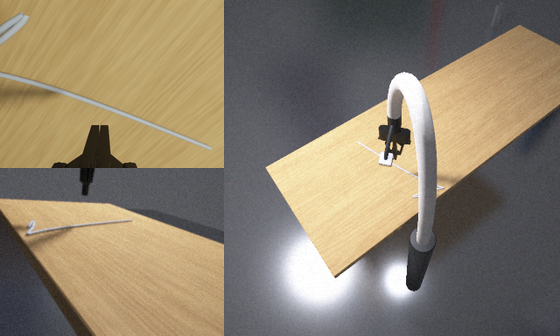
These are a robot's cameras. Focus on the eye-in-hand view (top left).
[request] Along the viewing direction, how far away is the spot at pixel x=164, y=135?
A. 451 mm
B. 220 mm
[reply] B. 220 mm
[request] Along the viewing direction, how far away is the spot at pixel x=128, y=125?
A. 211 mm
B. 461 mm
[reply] A. 211 mm
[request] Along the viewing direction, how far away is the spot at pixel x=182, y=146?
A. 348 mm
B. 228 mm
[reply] B. 228 mm
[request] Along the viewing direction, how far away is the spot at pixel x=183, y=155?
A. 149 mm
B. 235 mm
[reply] B. 235 mm
